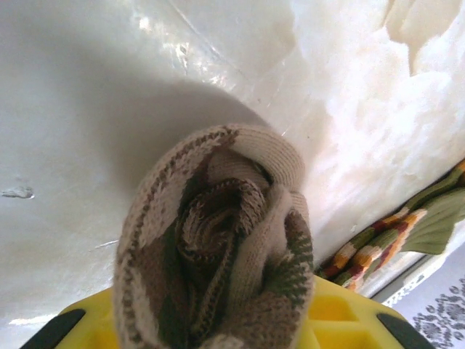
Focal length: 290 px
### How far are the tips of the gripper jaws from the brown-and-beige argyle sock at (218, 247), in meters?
Approximately 0.023 meters.

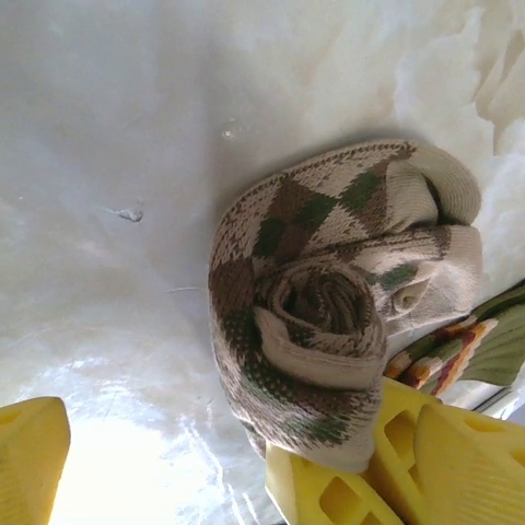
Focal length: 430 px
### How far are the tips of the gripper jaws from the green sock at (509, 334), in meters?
Approximately 0.254 meters.

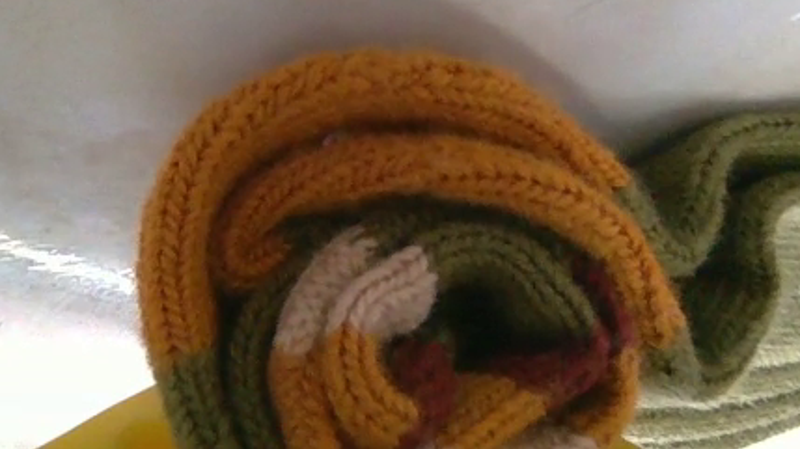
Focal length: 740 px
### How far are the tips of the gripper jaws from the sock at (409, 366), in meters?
Approximately 0.032 meters.

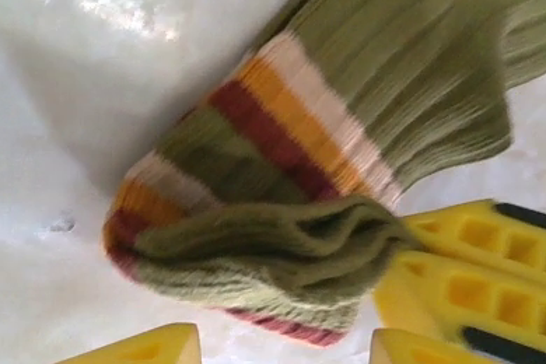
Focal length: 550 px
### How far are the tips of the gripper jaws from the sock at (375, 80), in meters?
Approximately 0.093 meters.

